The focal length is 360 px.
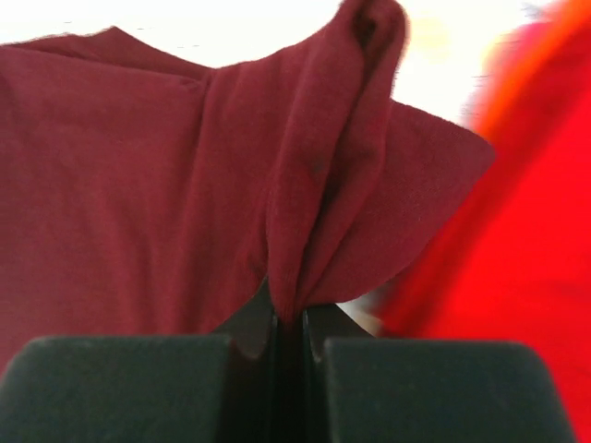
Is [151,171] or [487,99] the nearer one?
[151,171]

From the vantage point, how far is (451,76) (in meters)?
0.192

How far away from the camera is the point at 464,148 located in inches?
4.73

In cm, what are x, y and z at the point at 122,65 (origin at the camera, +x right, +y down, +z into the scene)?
(-8.3, -7.7, 17.1)

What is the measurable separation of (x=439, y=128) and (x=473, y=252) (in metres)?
0.075

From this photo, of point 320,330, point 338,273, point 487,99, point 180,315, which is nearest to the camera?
point 320,330

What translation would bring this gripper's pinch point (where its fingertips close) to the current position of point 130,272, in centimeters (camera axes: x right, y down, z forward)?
(-7.2, 0.2, 1.2)

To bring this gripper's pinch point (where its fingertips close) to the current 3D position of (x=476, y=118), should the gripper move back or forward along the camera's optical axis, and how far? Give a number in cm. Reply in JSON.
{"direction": "forward", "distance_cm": 4.4}

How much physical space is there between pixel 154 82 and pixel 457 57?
154 mm

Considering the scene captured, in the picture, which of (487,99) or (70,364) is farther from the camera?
(487,99)

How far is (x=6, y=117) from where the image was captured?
16.7 cm

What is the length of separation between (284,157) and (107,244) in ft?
0.351

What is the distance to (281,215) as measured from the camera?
0.326ft

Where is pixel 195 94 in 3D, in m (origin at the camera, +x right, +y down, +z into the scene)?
(-0.045, -0.058, 0.160)

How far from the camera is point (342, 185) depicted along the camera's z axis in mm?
108

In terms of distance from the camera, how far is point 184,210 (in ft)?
0.512

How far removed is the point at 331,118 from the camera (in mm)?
103

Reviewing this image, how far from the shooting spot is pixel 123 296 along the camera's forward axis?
16.2cm

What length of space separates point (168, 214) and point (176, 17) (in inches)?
4.28

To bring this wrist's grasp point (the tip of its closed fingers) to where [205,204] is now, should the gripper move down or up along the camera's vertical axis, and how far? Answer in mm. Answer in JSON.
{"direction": "up", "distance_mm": 28}

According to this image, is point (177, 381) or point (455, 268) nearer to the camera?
point (177, 381)

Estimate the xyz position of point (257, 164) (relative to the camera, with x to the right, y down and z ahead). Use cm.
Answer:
(-1.5, -2.4, 14.6)

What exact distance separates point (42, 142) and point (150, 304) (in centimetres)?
9.1

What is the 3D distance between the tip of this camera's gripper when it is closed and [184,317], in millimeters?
50

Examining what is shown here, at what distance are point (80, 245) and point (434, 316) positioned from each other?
0.546ft

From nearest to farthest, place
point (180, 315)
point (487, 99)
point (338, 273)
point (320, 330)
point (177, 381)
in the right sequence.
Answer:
1. point (177, 381)
2. point (320, 330)
3. point (338, 273)
4. point (180, 315)
5. point (487, 99)

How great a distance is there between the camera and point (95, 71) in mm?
164
